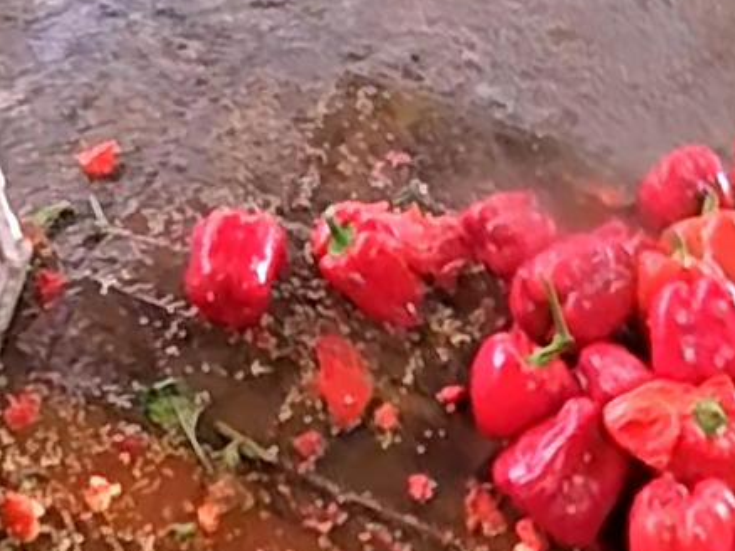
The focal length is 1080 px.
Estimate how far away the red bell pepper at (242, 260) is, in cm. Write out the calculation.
Endpoints: (235, 206), (235, 329)
True size ≈ 10.8 cm
Apparent size = 329 − 206 = 123 px
Distance = focal length × true size / apparent size = 1080 × 10.8 / 123 = 94.8 cm
